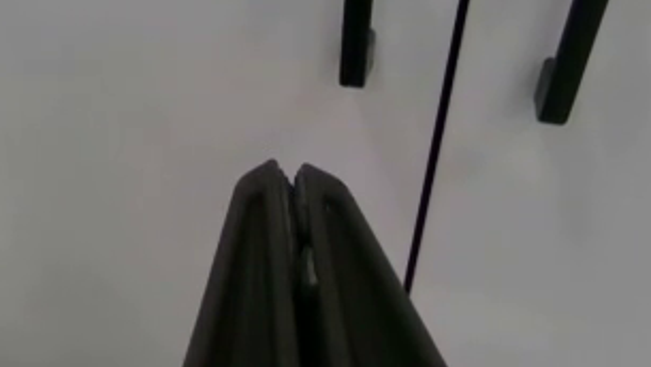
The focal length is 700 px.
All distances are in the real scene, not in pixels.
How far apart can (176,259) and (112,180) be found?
0.199 feet

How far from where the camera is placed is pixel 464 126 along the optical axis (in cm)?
28.3

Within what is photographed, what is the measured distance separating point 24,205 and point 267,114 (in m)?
0.18

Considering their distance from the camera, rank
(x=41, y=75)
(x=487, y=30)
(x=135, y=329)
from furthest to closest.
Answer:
(x=135, y=329) → (x=41, y=75) → (x=487, y=30)

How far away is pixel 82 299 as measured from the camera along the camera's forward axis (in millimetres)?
436

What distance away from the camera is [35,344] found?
47.9 cm

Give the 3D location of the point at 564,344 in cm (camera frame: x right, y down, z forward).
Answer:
(11.4, 7.8, 34.4)

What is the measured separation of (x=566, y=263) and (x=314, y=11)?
156mm

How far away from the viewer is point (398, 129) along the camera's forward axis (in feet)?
0.97

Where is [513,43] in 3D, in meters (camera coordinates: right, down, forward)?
(0.066, -0.050, 0.258)

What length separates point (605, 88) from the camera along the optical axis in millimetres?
262

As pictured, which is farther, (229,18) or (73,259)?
(73,259)

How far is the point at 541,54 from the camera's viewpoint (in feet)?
0.85

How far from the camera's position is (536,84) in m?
0.26

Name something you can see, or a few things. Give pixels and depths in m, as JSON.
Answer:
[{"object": "cabinet doors", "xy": [97, 56], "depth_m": 0.316}]

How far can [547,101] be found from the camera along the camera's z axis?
244 mm

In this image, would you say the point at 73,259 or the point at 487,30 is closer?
the point at 487,30

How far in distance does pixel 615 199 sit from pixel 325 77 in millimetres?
127
